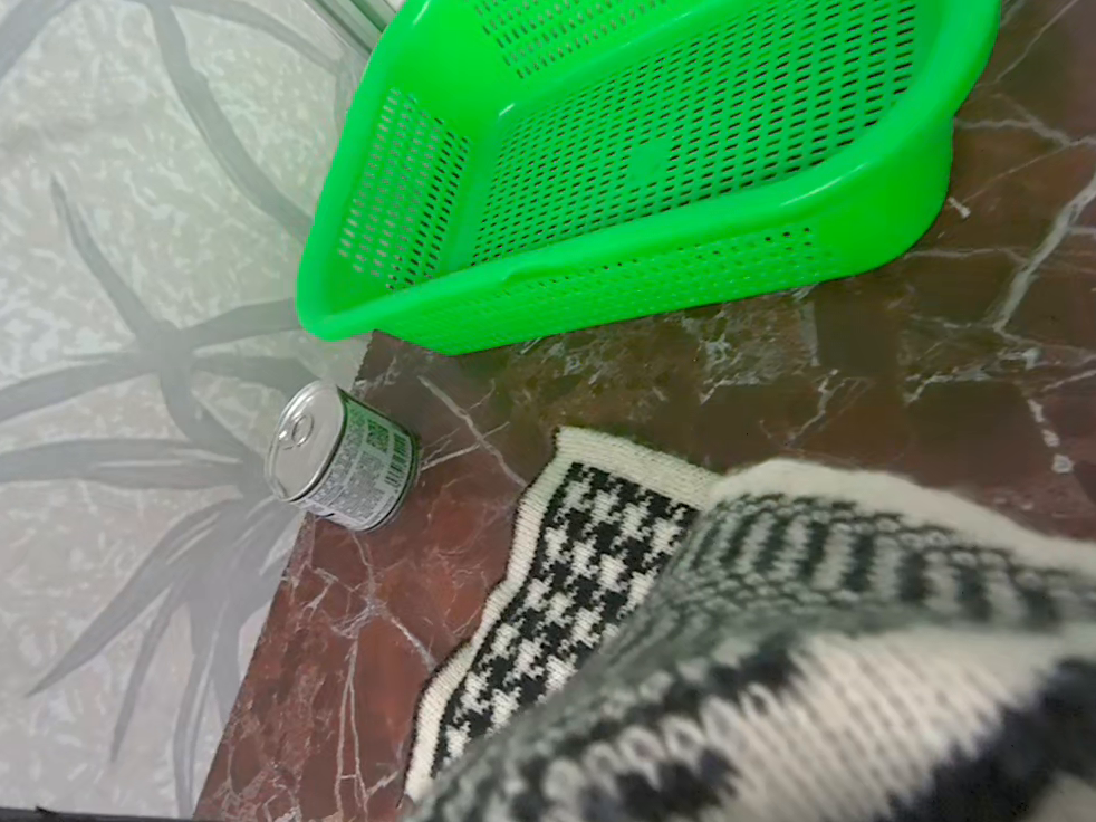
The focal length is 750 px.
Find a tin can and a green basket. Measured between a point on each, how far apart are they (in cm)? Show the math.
Tin can: at (339, 451), depth ≈ 44.0 cm
Green basket: at (652, 121), depth ≈ 44.6 cm
Gap in the image plane ≈ 26.0 cm
Depth gap = 44.6 − 44.0 = 0.6 cm
Straight-line distance = √(gap in the image plane² + depth gap²) = √(26.0² + 0.6²) = 26.0 cm
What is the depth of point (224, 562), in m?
0.558
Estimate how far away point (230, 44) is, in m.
0.541
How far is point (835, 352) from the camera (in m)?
0.321
